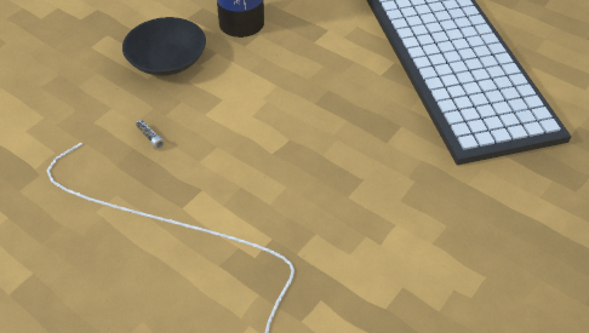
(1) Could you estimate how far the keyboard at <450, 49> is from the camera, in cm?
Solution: It's roughly 84.7 cm from the lens.
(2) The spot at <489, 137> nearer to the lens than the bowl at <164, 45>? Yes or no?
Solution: yes
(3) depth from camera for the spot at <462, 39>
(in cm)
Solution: 85.8 cm, roughly.
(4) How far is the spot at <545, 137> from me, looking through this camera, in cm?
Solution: Maybe 75.6 cm.
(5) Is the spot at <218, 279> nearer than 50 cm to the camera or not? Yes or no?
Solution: no
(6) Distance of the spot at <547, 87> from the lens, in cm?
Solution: 82.8 cm.
